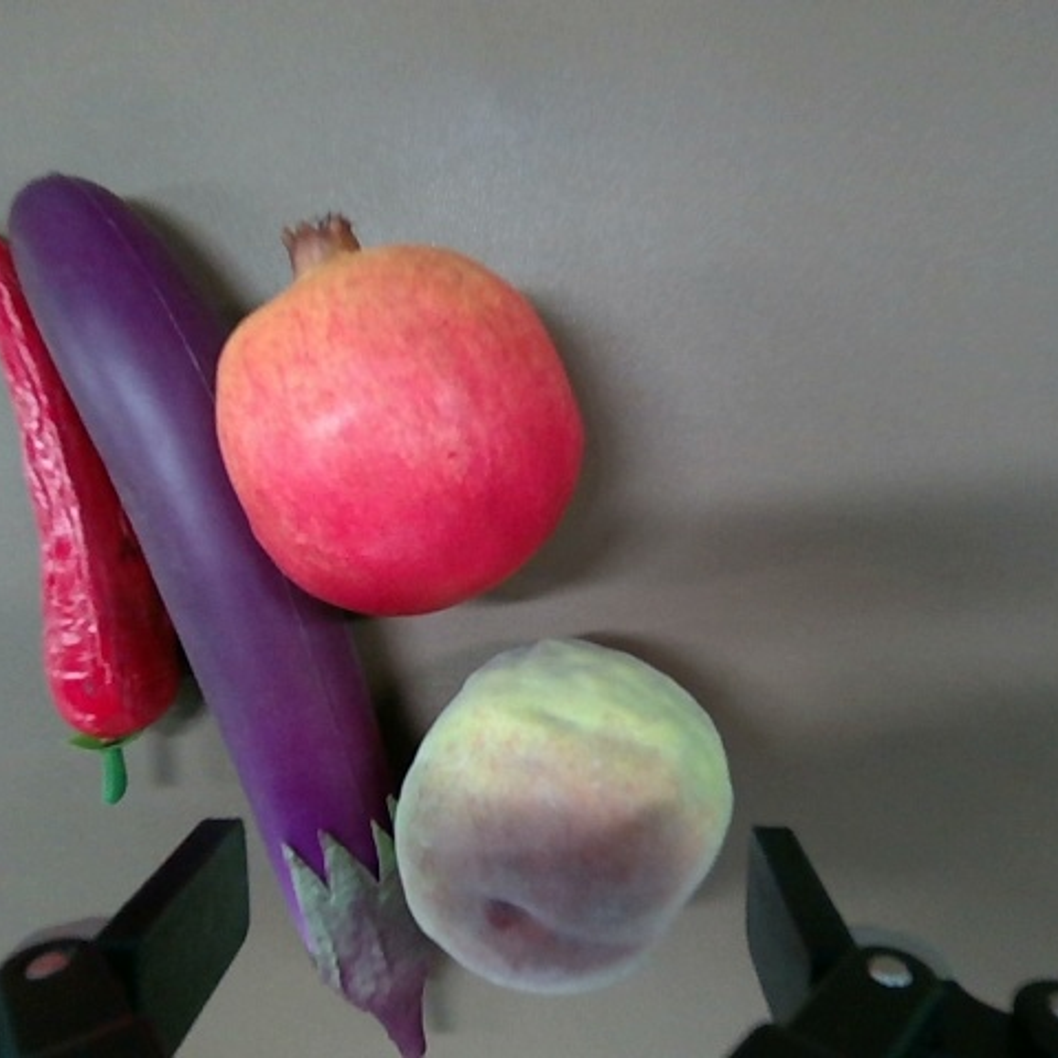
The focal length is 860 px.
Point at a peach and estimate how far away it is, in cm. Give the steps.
Pixel: (560, 812)
Endpoints: (453, 956), (664, 674)
Size in pixels = √((664 - 453)² + (956 - 674)²) = 352 px
Actual size ≈ 7.4 cm
Depth = focal length · actual size / size in pixels = 860 · 7.4 / 352 = 18.1 cm
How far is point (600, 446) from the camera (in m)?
0.220
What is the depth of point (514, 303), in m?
0.172
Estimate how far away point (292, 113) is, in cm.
22.0
